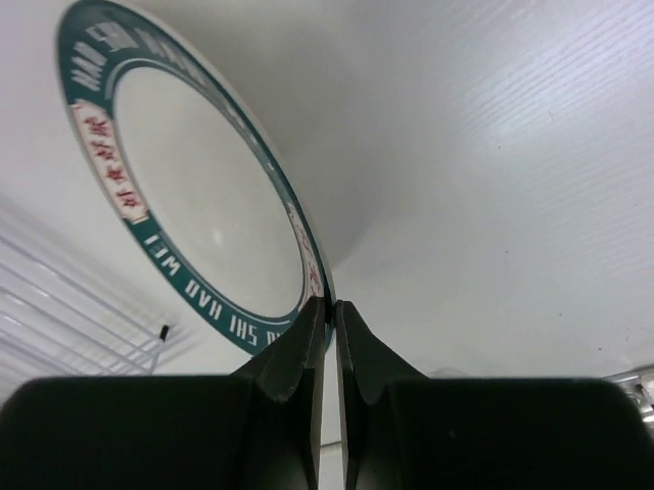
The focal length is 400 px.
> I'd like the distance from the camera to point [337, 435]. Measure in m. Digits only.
0.400
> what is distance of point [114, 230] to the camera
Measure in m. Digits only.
0.260
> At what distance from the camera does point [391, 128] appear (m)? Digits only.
0.189
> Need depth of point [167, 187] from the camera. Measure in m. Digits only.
0.226
